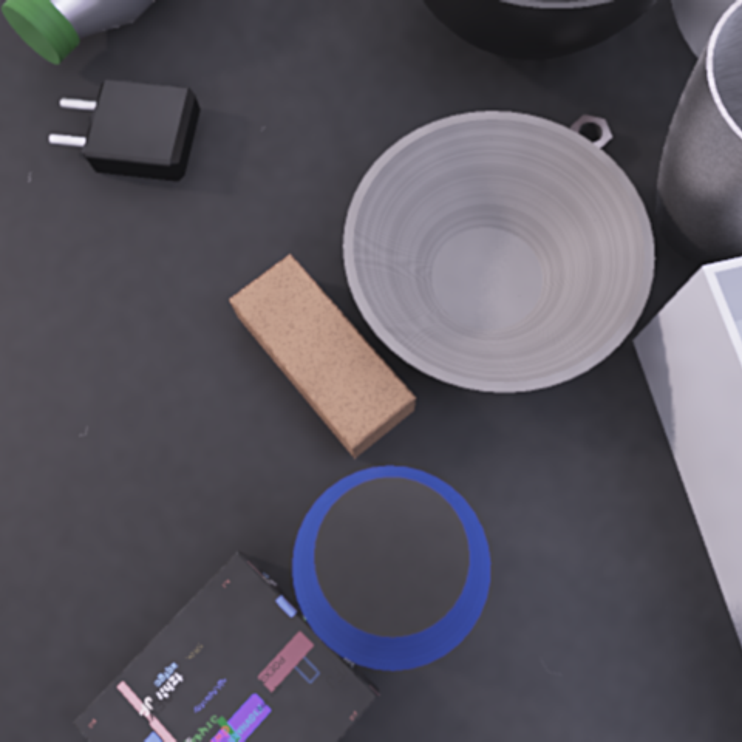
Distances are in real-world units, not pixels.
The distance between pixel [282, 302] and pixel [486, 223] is 0.095 meters.
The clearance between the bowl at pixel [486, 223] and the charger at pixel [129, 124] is 0.084 meters.
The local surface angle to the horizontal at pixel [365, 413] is 0 degrees.
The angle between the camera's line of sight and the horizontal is 73 degrees.
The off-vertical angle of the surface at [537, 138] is 44 degrees.
